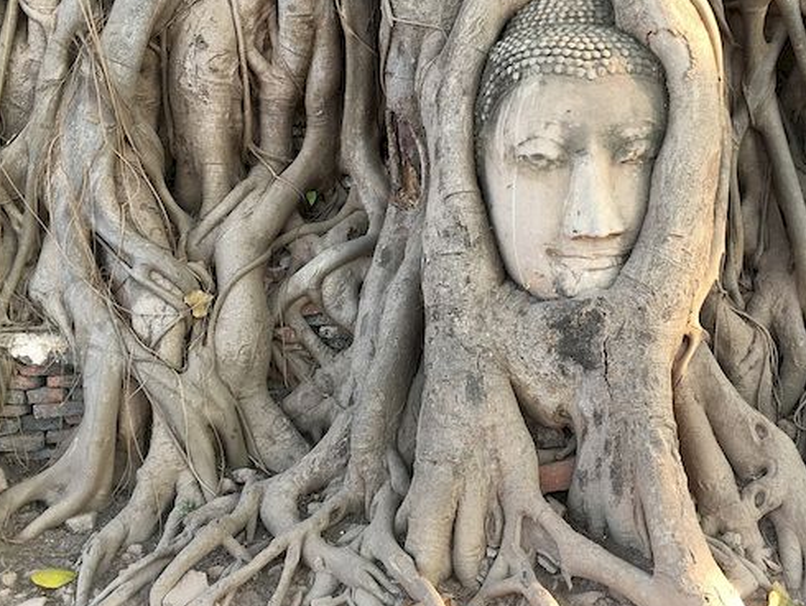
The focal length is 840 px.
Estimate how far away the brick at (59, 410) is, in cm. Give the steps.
Opposite edges: (31, 408), (81, 411)
Real size ≈ 18.2 cm
Size in pixels = sqrt((81 - 31)^2 + (411 - 408)^2) = 50 px
Depth = focal length * real size / size in pixels = 840 * 18.2 / 50 = 305.8 cm
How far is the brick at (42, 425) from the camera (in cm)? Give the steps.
Opposite edges: (20, 424), (65, 424)
Real size ≈ 16.4 cm
Size in pixels = 65 - 20 = 45 px
Depth = focal length * real size / size in pixels = 840 * 16.4 / 45 = 306.1 cm
